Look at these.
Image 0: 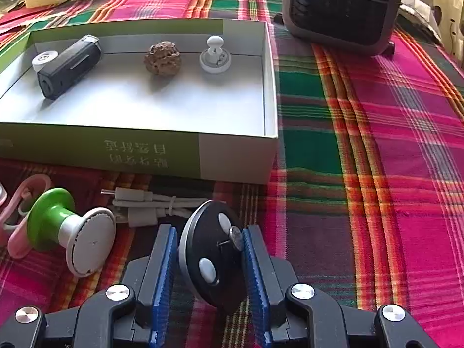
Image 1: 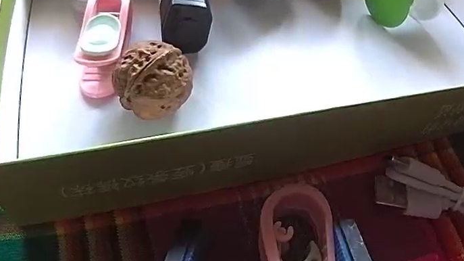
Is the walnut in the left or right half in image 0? left
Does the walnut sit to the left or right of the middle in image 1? left
